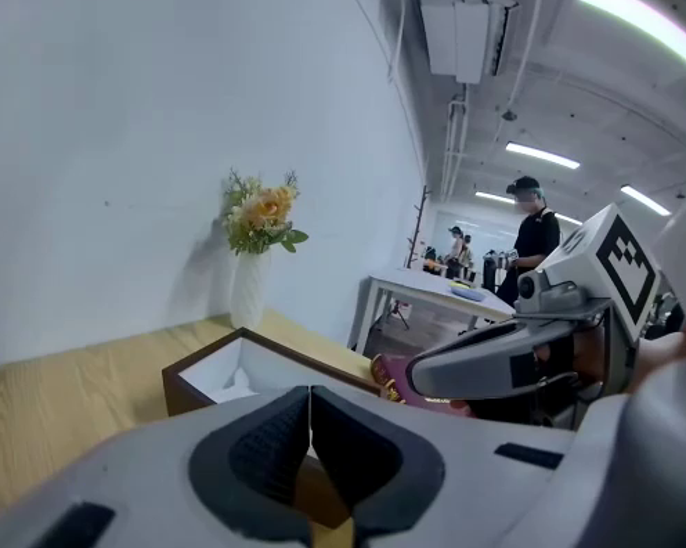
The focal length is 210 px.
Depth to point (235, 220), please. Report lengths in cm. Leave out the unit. 29.9
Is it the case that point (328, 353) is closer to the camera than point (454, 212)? yes
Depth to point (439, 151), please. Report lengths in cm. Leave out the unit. 324.9
